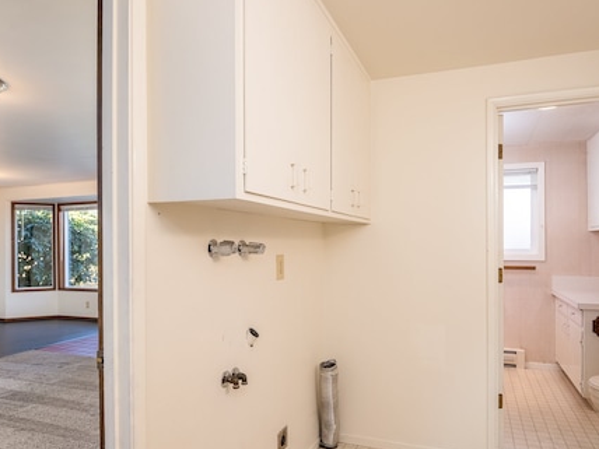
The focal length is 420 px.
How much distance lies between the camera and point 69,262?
7.78 meters

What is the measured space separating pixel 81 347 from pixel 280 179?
5145mm

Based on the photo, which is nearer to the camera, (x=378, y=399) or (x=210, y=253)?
(x=210, y=253)

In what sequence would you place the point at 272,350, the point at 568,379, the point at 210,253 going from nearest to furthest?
the point at 210,253, the point at 272,350, the point at 568,379

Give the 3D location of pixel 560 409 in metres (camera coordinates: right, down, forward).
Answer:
(2.00, 1.42, 3.04)

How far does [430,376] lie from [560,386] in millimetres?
1967

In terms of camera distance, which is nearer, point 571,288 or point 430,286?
point 430,286

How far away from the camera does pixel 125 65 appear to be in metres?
1.27

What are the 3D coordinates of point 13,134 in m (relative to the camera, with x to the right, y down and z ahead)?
(-2.63, -0.82, 4.08)

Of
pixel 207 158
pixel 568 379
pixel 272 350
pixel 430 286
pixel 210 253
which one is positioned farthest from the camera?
pixel 568 379

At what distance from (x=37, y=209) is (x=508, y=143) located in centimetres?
757

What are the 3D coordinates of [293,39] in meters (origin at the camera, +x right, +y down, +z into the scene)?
(-0.02, -0.68, 1.58)

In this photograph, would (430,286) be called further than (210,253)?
Yes

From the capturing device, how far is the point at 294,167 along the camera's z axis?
5.09ft

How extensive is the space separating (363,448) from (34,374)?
11.5ft

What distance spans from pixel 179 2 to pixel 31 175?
5940mm

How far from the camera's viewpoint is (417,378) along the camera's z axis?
249 centimetres

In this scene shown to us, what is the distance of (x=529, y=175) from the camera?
435 centimetres

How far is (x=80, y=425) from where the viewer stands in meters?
3.02

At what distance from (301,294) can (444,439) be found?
122 cm

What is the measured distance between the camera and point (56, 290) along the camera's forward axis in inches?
306

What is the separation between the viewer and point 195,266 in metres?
1.53

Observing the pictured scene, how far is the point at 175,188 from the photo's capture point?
128 cm
